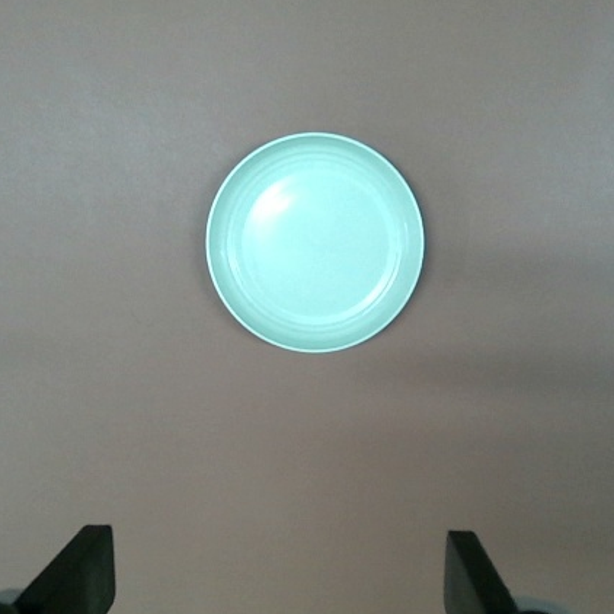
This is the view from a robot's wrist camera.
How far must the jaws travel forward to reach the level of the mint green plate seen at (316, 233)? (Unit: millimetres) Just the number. 383
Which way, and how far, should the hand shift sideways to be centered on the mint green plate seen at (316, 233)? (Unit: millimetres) 10 to the right
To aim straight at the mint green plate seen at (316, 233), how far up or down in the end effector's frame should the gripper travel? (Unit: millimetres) 135 up
